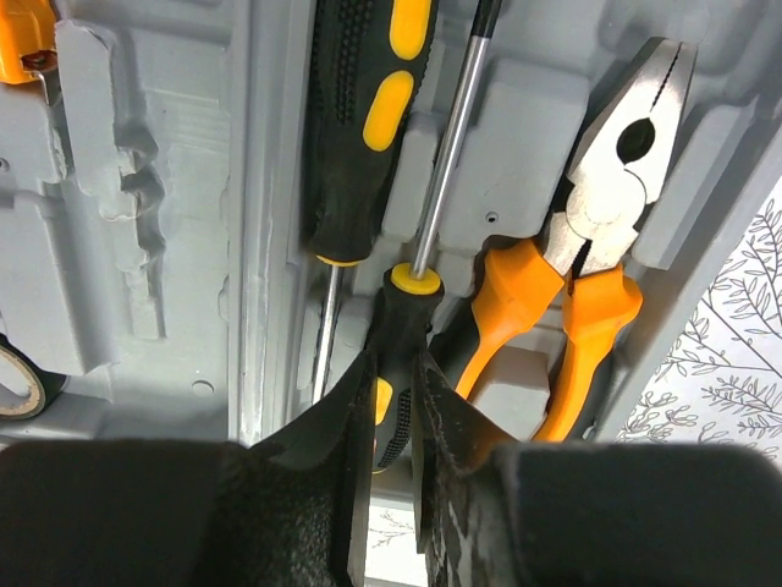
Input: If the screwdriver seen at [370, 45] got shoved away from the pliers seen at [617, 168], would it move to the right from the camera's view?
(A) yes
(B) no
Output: B
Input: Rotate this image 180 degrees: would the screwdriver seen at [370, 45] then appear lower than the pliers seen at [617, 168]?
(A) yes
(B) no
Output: A
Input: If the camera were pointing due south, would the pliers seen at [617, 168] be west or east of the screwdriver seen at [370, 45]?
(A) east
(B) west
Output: B
